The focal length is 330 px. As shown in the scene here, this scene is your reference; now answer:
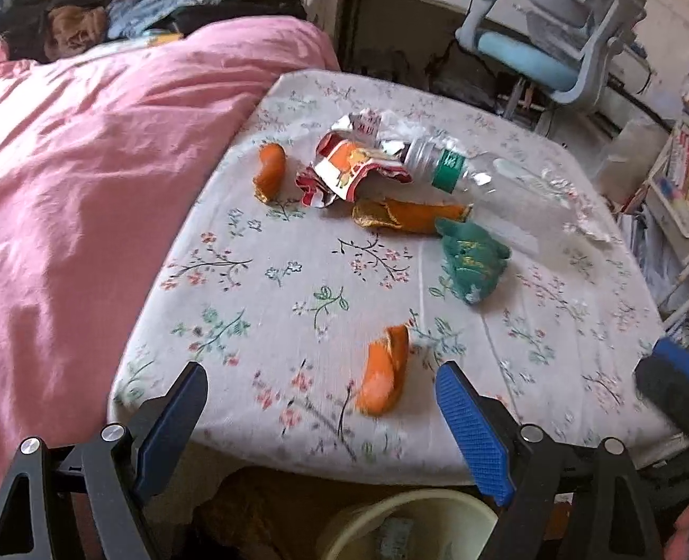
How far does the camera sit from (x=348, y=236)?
0.23 m

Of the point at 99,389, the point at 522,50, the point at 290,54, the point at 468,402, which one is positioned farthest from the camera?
the point at 522,50

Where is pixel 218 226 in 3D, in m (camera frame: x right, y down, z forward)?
(-0.086, -0.037, 0.211)

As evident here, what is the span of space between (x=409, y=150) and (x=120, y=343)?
255 mm

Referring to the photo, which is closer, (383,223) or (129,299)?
(129,299)

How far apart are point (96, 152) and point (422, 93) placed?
0.43 m

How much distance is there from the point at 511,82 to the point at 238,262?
1.69 m

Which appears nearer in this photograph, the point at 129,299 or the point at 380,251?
the point at 129,299

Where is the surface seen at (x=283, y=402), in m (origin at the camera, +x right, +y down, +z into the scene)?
(-0.029, 0.060, 0.150)

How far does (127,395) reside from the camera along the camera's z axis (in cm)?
13.8

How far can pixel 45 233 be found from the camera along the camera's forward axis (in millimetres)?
150

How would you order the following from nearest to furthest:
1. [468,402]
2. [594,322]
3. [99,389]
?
1. [468,402]
2. [99,389]
3. [594,322]

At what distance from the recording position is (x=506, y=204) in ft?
0.78

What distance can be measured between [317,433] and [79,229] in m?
0.20

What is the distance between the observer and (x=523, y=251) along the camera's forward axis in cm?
25.9

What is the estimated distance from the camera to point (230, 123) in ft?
0.92

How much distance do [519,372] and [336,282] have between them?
5.25 inches

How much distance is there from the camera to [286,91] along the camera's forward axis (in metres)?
0.36

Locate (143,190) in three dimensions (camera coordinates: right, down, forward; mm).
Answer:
(-148, -67, 203)

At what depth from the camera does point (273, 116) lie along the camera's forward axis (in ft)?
1.04

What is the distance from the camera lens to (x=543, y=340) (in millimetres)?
203

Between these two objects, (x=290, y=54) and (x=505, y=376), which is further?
(x=290, y=54)

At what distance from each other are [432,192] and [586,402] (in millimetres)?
206
